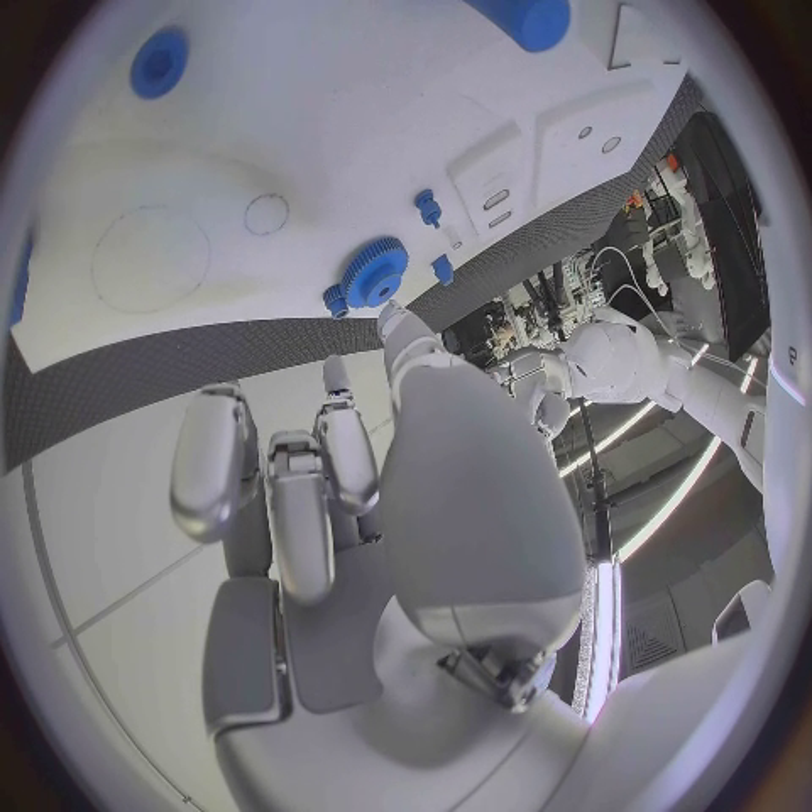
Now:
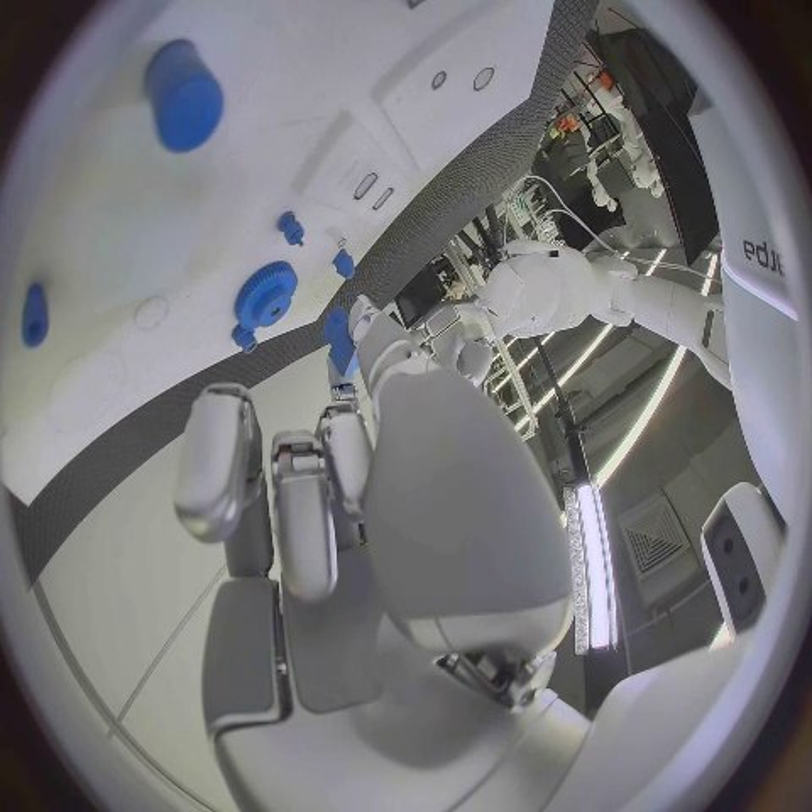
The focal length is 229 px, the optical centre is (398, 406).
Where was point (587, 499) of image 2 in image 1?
[606, 576]
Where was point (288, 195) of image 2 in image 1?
[440, 173]
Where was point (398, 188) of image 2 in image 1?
[514, 214]
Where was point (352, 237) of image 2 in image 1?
[458, 246]
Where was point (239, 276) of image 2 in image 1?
[361, 232]
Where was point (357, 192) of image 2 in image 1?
[488, 202]
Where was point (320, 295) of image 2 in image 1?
[410, 290]
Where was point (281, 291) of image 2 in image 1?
[393, 271]
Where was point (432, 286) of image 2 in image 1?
[480, 326]
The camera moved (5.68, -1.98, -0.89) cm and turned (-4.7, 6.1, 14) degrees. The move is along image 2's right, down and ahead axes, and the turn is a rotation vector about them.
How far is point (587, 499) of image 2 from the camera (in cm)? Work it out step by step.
Match in image 1: (606, 576)
Lens distortion: too large to triangulate
Estimated depth ~ 49.6 cm
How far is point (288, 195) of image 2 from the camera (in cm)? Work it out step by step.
Match in image 1: (440, 173)
Lens distortion: too large to triangulate
Estimated depth ~ 11.7 cm
